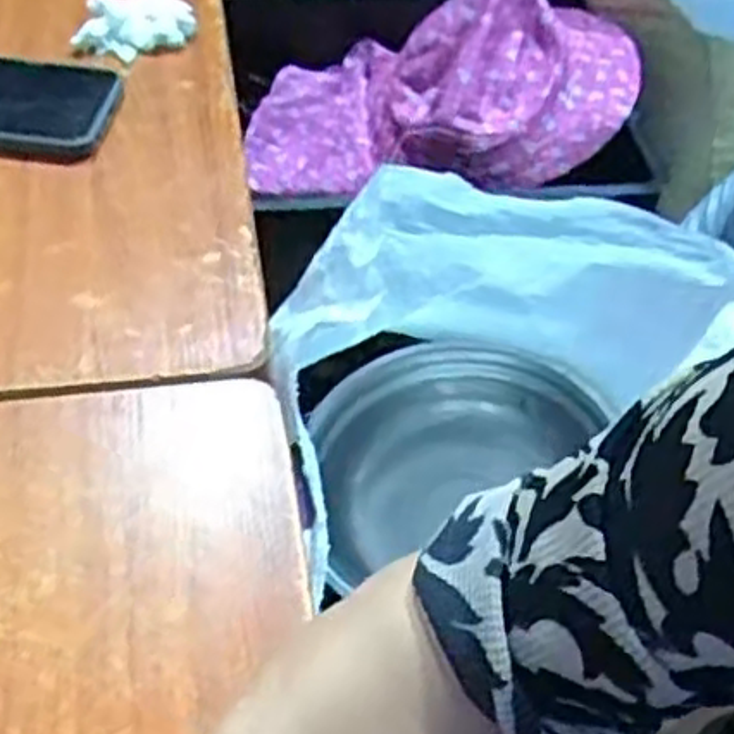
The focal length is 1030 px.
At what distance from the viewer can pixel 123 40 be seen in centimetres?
67.0

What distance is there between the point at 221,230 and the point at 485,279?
21.1cm

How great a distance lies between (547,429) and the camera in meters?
0.679

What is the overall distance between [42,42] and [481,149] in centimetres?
56.7

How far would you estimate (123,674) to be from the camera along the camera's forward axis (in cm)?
38.5

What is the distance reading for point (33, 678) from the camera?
1.254ft

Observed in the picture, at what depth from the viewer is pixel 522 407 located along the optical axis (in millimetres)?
681

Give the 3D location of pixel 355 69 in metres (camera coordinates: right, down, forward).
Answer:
(-0.015, -0.384, 1.357)

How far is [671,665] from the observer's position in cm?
28.3

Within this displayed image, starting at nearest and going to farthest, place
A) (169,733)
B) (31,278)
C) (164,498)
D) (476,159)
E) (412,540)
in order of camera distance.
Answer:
1. (169,733)
2. (164,498)
3. (31,278)
4. (412,540)
5. (476,159)

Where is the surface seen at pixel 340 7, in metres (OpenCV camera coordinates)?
(-0.034, -0.453, 1.330)

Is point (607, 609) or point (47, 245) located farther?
point (47, 245)

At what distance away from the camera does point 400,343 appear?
0.700 metres

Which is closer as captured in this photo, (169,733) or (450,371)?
(169,733)

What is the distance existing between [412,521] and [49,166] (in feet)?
1.033

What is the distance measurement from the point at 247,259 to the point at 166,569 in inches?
7.28

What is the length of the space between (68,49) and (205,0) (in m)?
0.110

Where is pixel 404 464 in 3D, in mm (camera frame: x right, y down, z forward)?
(24, 65, 680)

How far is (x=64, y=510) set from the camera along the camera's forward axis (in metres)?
0.428

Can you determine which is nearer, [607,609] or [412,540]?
[607,609]

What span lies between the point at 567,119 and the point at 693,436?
0.957m

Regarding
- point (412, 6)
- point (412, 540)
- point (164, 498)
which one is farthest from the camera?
point (412, 6)

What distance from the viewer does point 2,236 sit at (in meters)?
0.546
